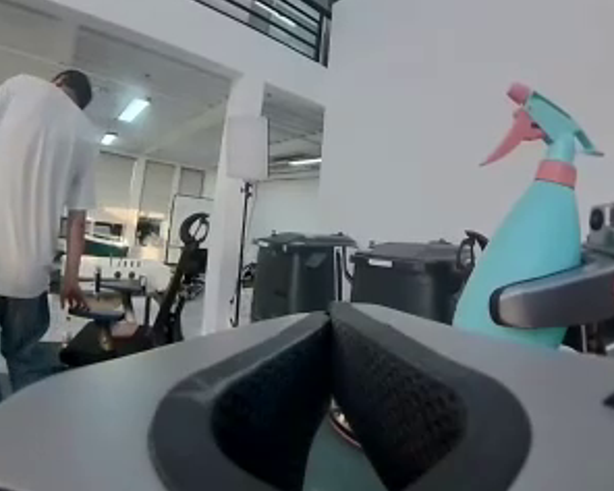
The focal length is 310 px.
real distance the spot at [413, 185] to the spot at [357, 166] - 0.5 metres
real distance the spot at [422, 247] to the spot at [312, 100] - 1.8 metres
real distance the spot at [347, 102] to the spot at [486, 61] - 1.2 metres
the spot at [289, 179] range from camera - 5.6 metres
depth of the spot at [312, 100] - 2.7 metres
